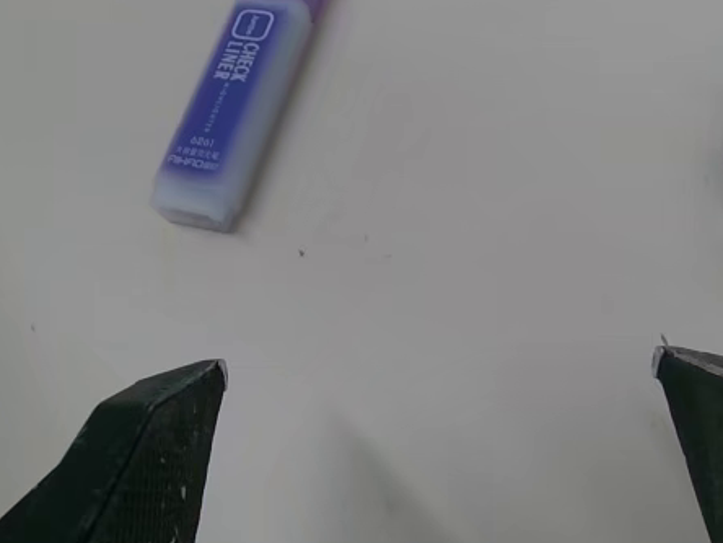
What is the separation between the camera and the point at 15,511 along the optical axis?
0.199 feet

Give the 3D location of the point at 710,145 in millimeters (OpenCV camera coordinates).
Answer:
(99, -36, 180)

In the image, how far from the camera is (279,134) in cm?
20.3

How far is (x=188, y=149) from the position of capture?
0.183 m

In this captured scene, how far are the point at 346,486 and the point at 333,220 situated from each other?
75mm

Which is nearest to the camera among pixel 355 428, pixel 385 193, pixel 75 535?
pixel 75 535

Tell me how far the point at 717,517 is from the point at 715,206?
0.116 m

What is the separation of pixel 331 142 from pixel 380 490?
105 mm

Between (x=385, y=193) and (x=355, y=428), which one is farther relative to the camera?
(x=385, y=193)

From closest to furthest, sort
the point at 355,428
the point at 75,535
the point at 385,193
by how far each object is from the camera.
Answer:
the point at 75,535 < the point at 355,428 < the point at 385,193

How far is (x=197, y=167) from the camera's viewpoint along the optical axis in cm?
18.0

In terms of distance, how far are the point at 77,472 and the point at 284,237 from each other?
0.127 metres

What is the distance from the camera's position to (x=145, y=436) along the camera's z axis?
0.070 m

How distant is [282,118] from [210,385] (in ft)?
0.414

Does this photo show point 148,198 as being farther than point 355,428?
Yes

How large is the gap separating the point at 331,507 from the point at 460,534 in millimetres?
30

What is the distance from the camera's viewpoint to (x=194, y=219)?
0.600 feet

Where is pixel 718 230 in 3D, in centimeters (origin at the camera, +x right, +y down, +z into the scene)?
(9.6, -1.1, 16.9)

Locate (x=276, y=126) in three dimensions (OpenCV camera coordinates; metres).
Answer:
(-0.026, -0.045, 0.204)

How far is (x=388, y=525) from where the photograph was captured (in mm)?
145

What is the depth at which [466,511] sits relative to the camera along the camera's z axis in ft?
0.469

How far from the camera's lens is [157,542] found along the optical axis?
72mm

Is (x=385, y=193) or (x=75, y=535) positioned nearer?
(x=75, y=535)
